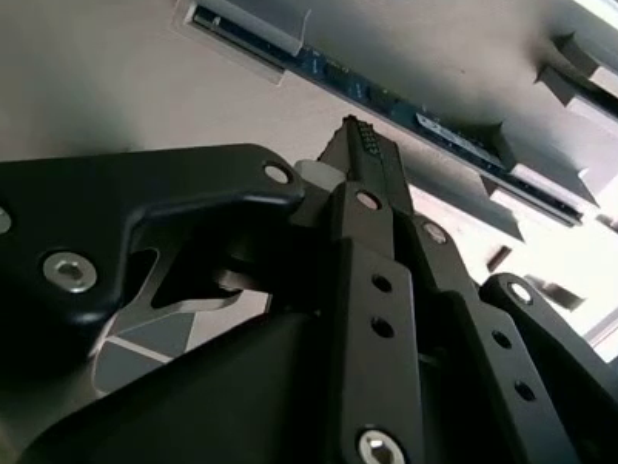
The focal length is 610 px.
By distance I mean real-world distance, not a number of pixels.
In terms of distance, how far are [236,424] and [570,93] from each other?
0.146m

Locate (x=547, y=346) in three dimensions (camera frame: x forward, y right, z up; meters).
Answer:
(0.112, 0.043, -0.021)

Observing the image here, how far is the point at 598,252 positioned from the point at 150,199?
0.202m

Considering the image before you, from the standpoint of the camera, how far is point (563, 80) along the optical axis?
18.0 centimetres

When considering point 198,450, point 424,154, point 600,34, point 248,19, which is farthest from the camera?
point 424,154

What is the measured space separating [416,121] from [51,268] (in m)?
0.134

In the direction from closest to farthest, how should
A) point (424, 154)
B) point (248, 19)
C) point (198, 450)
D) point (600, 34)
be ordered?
point (198, 450)
point (248, 19)
point (600, 34)
point (424, 154)

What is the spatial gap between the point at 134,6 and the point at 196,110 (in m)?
0.038

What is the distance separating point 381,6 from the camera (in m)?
0.181

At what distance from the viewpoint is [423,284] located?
0.366 feet

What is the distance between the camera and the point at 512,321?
10.5 centimetres

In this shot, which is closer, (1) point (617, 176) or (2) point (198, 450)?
(2) point (198, 450)

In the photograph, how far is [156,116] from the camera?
0.205 metres

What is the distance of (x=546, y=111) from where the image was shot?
19.9cm

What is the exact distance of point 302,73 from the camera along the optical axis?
168 millimetres

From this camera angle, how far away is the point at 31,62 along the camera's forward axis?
19.6cm

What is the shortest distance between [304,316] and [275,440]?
0.081 feet

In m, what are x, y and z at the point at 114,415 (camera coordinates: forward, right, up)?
(0.066, -0.021, -0.019)

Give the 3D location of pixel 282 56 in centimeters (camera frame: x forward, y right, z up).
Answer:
(16.8, -0.7, 4.9)

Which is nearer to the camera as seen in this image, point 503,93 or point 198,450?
point 198,450

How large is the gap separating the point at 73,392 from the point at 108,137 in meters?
0.150

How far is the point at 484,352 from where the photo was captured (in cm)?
9.1

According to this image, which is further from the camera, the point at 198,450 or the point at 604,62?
the point at 604,62
